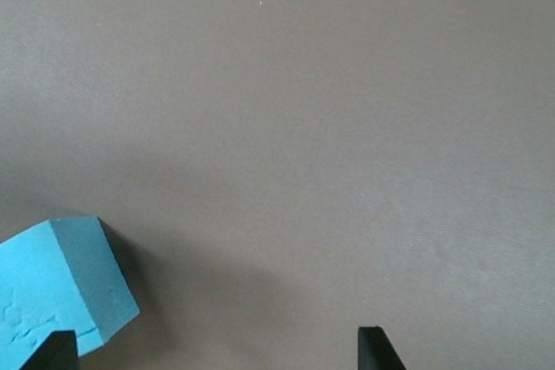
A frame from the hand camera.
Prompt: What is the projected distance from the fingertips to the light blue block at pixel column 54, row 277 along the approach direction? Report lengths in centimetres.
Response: Around 4.2 cm forward.

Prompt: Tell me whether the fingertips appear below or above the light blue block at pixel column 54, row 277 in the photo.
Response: In the photo, the fingertips are below the light blue block at pixel column 54, row 277.

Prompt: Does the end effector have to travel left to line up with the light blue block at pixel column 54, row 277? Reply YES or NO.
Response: YES

